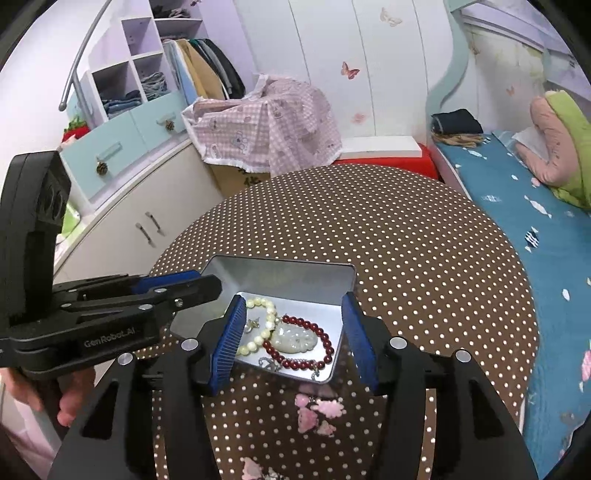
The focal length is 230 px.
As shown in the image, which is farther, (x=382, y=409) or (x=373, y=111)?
(x=373, y=111)

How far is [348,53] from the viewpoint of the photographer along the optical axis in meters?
1.055

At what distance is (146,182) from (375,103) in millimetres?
1455

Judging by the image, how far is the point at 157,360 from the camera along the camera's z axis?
0.214ft

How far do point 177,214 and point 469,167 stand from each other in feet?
4.696

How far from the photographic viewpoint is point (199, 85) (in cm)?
96.1

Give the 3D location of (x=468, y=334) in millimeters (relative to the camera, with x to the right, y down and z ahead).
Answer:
(169, 85, 156)

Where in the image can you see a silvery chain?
(270, 364)

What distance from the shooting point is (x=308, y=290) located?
0.220m

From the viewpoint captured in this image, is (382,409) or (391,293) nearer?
(382,409)

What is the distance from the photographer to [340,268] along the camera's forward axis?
0.591 ft

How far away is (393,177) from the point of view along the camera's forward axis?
1.240ft

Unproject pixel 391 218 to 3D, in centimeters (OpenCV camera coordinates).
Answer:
(14.3, -3.9, 30.2)

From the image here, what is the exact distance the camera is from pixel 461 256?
21.9 cm

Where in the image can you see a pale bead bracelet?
[264,326]

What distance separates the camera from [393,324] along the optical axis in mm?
195

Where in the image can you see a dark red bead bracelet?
[328, 350]

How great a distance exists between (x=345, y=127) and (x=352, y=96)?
241 mm

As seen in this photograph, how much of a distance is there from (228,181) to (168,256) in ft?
2.859

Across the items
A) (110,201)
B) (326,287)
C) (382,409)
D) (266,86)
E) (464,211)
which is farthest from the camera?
(266,86)

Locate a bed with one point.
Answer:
(547,229)
